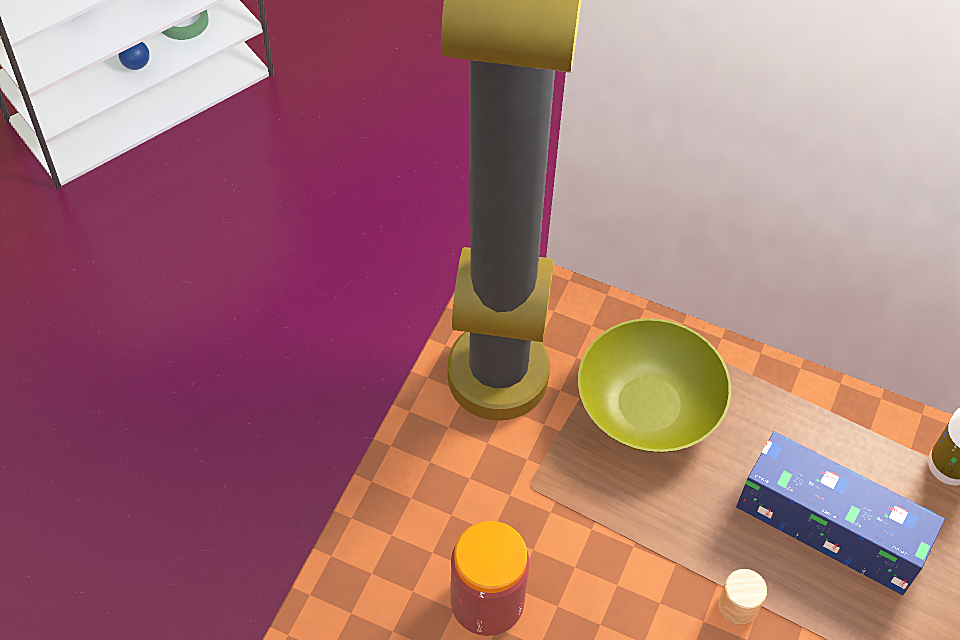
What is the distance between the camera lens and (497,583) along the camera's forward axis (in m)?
1.45

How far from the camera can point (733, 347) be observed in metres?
1.75

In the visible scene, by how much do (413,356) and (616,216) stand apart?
2.166ft

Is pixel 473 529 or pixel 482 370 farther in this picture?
pixel 482 370

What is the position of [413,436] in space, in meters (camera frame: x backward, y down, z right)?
(-1.680, 0.134, -0.076)

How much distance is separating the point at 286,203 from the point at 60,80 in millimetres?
485

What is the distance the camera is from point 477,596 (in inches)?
57.48

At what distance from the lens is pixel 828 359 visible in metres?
2.24

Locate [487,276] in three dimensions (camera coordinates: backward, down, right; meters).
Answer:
(-1.467, -0.044, 0.008)

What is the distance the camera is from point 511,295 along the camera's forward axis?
149.6 cm

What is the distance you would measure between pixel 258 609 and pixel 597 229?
856 mm

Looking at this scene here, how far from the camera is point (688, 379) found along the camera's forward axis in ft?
5.62

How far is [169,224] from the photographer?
2.86 meters

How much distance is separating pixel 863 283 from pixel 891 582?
598 mm

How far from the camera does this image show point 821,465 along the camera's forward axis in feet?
5.20

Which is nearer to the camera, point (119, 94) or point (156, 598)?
point (156, 598)

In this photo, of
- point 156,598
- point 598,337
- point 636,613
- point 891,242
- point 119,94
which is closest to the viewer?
point 636,613

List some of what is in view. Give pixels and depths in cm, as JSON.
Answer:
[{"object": "box", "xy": [840, 513], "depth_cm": 155.4}, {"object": "cylinder", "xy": [742, 596], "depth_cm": 153.1}]
